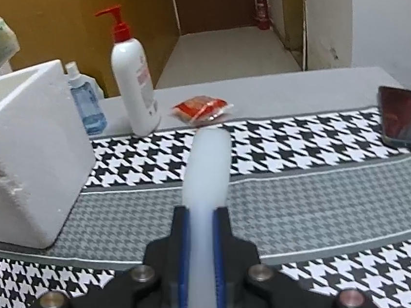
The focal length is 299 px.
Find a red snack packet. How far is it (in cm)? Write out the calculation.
Pixel: (203, 110)
Endpoints: (177, 118), (227, 102)
Size in pixels = √((227 - 177)² + (118 - 102)²) = 52 px
Real size ≈ 8.4 cm
Depth = focal length × real size / size in pixels = 299 × 8.4 / 52 = 48.3 cm
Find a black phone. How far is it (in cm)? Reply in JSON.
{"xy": [404, 117], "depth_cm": 36.2}
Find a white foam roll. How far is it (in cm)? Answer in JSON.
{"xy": [207, 177], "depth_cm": 14.3}
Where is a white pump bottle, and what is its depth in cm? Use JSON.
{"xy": [134, 95], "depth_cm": 42.2}
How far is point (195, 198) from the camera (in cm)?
13.2
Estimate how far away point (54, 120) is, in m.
0.324
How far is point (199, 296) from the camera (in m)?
0.102
